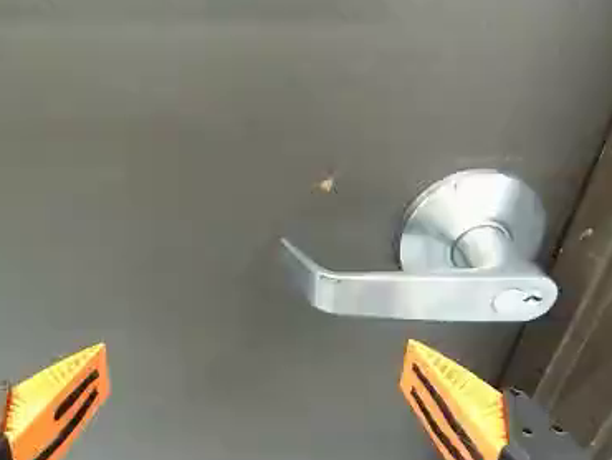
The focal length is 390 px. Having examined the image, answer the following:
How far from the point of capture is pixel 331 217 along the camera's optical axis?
0.252 meters

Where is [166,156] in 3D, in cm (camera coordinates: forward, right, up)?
(22.6, -8.2, 4.3)

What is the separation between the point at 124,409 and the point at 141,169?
0.211m

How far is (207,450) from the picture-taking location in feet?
1.091

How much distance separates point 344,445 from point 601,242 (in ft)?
0.799

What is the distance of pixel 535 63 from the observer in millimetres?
230

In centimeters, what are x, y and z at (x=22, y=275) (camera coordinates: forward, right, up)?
(24.7, -19.7, -3.1)

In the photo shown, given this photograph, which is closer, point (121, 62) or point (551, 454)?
point (551, 454)

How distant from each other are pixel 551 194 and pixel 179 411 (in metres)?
0.309

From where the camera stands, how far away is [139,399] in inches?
11.86

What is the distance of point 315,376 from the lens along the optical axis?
30.6 cm

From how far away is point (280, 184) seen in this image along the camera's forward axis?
0.240 meters

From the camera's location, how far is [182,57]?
8.17 inches

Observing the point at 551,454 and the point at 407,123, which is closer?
the point at 551,454

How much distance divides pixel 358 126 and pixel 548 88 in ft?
0.331

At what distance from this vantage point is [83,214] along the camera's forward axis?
0.767ft

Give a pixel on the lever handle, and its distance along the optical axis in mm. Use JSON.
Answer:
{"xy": [414, 290], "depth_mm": 201}
